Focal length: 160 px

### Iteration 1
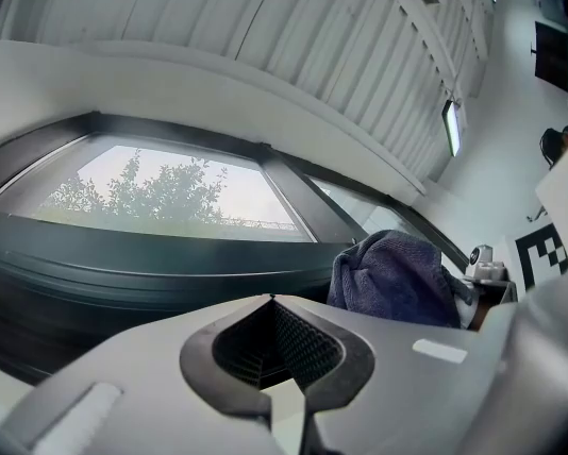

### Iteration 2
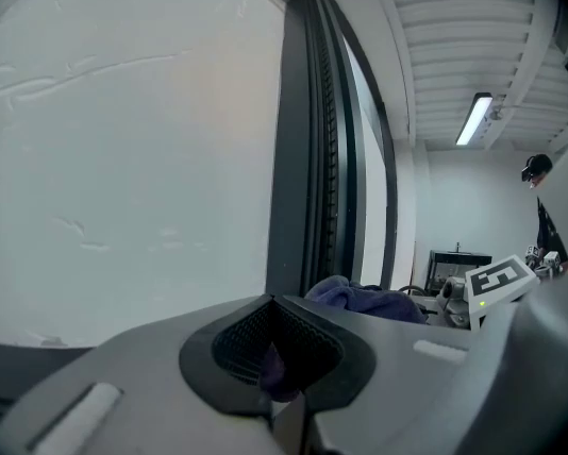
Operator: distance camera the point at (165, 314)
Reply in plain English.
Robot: The point at (165, 314) sits 0.11 metres from the camera.
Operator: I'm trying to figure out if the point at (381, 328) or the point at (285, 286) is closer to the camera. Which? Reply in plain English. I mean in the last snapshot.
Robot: Out of the point at (381, 328) and the point at (285, 286), closest to the camera is the point at (381, 328).
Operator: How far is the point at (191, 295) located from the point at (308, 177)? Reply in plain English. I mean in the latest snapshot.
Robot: The point at (191, 295) and the point at (308, 177) sit about 0.17 metres from each other.
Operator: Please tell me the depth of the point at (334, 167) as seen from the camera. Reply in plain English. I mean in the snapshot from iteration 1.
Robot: The distance from the camera to the point at (334, 167) is 1.17 metres.
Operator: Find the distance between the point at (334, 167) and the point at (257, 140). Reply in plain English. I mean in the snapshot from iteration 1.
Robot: The vector from the point at (334, 167) to the point at (257, 140) has a length of 0.64 metres.
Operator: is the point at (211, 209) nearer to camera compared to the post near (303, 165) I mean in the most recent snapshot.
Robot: Yes
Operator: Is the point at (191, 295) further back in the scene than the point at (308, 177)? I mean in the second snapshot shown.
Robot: No
